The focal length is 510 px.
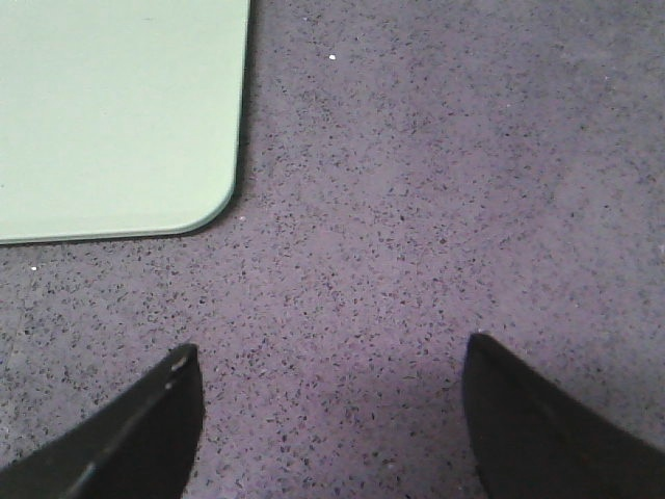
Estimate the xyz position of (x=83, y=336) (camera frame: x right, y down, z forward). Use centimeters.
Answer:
(-13.2, 5.3, 27.8)

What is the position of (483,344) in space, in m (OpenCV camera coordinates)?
(0.032, 0.022, 0.108)

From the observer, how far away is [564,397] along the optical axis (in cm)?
8.4

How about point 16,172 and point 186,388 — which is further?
point 16,172

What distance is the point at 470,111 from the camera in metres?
0.333

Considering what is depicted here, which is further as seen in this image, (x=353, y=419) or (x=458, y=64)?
(x=458, y=64)

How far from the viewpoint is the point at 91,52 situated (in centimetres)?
38.9

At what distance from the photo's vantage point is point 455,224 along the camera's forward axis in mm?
293

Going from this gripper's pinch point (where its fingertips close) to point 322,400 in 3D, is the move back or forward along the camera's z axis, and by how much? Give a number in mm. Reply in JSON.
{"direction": "forward", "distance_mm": 134}

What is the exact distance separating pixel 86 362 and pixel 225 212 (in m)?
0.110

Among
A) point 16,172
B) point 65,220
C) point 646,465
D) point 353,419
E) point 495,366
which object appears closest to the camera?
point 646,465

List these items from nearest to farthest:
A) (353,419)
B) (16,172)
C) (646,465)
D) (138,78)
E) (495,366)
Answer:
1. (646,465)
2. (495,366)
3. (353,419)
4. (16,172)
5. (138,78)

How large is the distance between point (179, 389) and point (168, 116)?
0.947 ft

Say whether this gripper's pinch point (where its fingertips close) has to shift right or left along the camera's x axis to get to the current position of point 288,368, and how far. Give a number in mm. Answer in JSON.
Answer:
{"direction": "left", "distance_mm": 24}

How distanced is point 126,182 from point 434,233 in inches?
7.65

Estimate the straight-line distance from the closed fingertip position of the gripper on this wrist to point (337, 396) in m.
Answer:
0.142

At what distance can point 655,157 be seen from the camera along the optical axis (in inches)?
11.95

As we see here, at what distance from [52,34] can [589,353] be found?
432 mm

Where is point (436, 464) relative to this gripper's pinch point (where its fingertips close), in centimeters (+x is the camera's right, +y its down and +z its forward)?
(4.6, 7.0, 11.6)

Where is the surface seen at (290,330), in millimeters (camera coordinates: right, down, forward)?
(-21, 49, 270)

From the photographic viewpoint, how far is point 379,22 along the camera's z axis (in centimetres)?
38.5

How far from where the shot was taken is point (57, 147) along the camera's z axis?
34.4cm

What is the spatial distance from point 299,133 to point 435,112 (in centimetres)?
9.0

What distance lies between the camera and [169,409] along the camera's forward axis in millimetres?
91

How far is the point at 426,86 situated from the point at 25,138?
0.273 m

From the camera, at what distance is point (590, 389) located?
0.243 meters

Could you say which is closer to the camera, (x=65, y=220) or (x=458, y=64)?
(x=65, y=220)
